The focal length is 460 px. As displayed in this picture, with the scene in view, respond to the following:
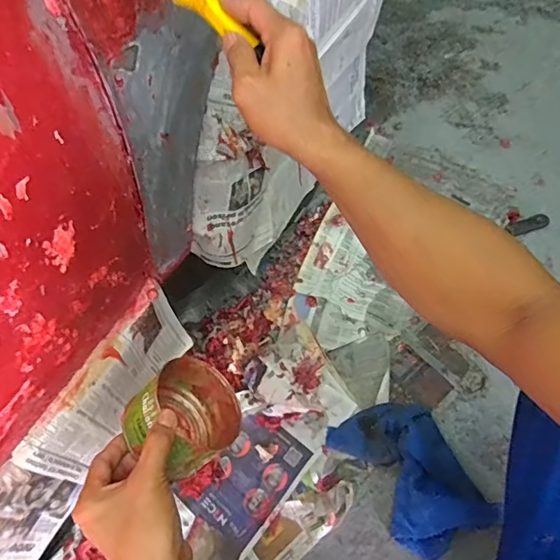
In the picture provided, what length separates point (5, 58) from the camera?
356mm

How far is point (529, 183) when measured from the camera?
113.3 cm

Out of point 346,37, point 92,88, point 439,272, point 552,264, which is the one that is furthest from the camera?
point 552,264

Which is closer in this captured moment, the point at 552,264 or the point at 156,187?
the point at 156,187

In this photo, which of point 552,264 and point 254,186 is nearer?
point 254,186

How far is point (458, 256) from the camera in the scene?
35.5 cm

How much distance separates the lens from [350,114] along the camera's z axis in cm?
111.4

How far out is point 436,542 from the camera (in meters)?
0.755

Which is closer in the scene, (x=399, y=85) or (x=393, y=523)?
(x=393, y=523)

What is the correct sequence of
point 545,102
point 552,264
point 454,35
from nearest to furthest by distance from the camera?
1. point 552,264
2. point 545,102
3. point 454,35

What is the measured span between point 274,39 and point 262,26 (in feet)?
0.059

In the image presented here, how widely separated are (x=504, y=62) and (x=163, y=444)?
4.977ft

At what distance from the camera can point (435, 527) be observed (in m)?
0.743

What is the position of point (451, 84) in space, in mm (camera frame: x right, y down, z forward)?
(506, -576, 1352)

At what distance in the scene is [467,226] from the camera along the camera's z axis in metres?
0.353

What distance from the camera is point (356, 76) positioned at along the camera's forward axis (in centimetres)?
105.8

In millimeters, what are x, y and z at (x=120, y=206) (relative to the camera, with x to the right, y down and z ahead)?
(-187, -87, 537)

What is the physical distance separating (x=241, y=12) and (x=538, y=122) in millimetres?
1151

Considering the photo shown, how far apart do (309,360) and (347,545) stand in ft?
1.008

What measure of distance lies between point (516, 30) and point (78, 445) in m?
1.699

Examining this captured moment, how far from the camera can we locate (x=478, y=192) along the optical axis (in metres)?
1.135

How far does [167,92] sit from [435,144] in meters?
0.917

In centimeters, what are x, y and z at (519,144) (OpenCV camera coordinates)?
(62.9, -35.7, 121.2)
